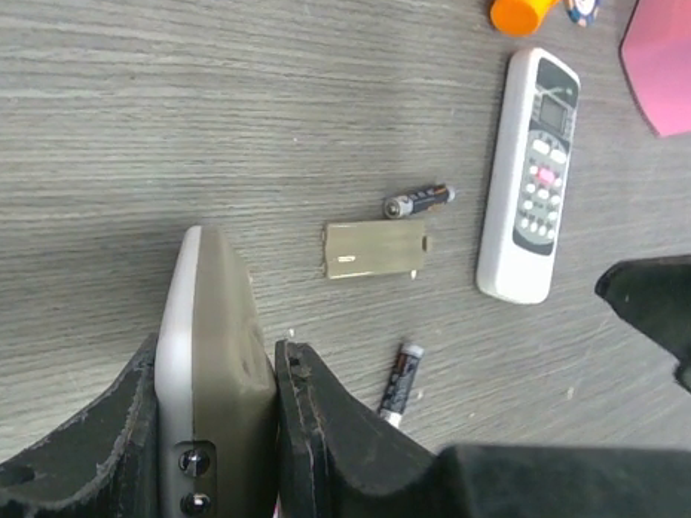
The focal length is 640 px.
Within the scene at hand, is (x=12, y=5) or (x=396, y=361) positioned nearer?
(x=12, y=5)

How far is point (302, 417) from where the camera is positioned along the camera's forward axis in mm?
98

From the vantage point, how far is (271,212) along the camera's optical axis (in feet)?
0.835

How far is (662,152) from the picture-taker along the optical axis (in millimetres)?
523

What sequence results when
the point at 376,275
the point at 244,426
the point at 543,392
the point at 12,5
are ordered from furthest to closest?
the point at 543,392 > the point at 376,275 > the point at 12,5 > the point at 244,426

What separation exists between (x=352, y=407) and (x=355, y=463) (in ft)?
0.079

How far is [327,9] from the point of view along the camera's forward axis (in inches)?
10.66

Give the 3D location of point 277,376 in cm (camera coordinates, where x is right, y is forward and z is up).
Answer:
(-1.3, 11.9, -2.2)

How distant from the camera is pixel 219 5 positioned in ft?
0.761

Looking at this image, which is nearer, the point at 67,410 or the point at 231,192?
the point at 67,410

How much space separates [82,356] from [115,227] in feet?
0.145

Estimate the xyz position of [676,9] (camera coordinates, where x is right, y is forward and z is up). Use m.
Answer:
(0.211, 0.455, 0.161)

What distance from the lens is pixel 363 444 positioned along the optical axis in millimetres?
87

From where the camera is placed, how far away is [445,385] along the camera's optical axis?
344 millimetres

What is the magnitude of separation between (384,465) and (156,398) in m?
0.044

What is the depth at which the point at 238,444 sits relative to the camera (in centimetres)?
10.4

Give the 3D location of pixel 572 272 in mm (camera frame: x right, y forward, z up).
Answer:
(142, 436, -9)

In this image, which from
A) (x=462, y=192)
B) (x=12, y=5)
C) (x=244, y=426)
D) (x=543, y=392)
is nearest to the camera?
(x=244, y=426)

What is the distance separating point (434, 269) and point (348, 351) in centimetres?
7.0

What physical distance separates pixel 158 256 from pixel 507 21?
229mm

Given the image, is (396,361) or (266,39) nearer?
(266,39)

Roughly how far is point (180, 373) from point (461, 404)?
0.275 m

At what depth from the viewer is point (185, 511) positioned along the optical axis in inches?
4.04
